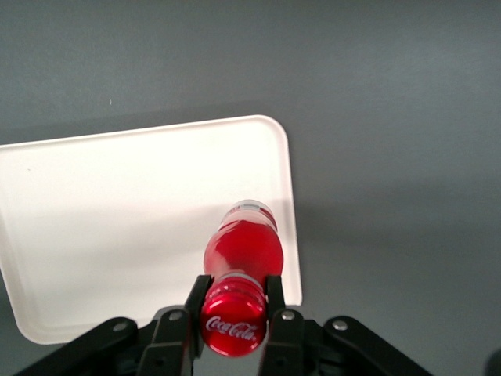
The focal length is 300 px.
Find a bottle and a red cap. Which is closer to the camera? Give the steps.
Bottle: pixel (244, 254), depth ≈ 16.0 cm
Red cap: pixel (233, 309), depth ≈ 11.7 cm
Compare the depths: 11.7 < 16.0
Closer to the camera: red cap
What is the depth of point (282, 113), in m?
0.36
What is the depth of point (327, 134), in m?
0.37
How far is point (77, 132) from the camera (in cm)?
36.4
